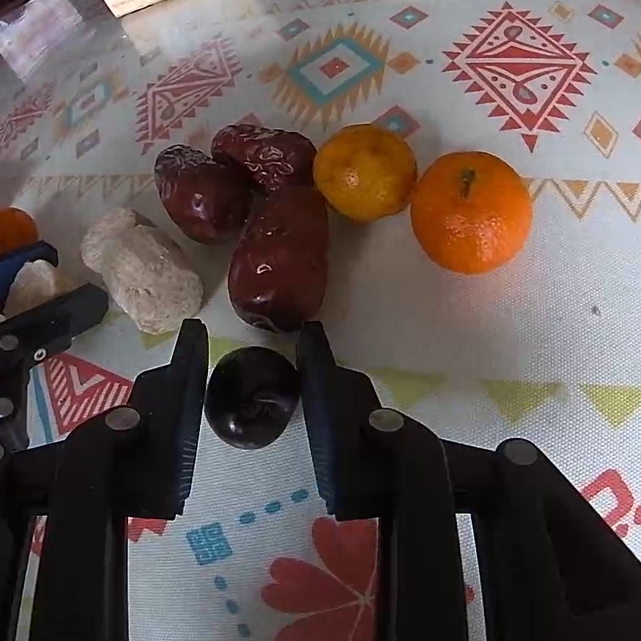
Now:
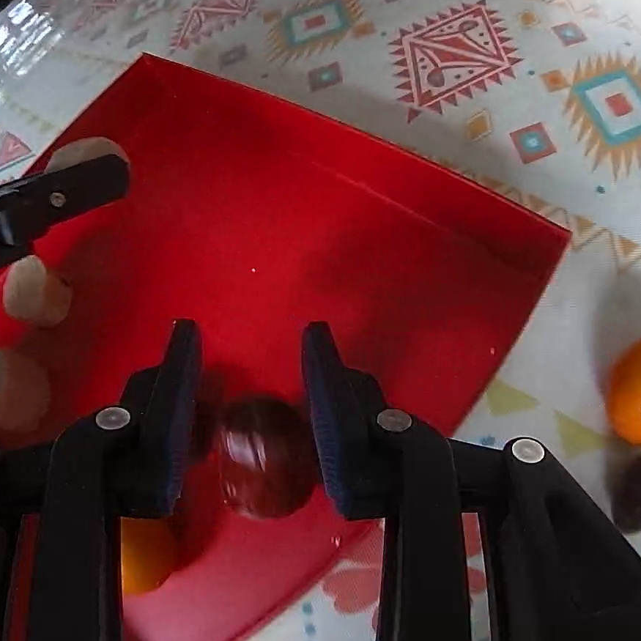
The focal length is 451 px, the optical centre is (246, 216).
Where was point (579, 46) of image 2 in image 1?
[88, 77]
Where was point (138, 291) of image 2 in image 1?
out of view
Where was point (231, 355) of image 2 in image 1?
out of view
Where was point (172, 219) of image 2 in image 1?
out of view
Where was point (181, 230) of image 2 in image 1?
out of view
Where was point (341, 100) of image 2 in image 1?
out of view
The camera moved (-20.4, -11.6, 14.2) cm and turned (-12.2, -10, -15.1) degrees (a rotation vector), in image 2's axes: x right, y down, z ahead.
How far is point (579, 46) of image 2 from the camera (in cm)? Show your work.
In image 1: (88, 77)
Lens distortion: too large to triangulate
Estimated depth ~ 17.7 cm
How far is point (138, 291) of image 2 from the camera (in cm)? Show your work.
In image 1: out of view, so can't triangulate
Estimated depth ~ 19.5 cm
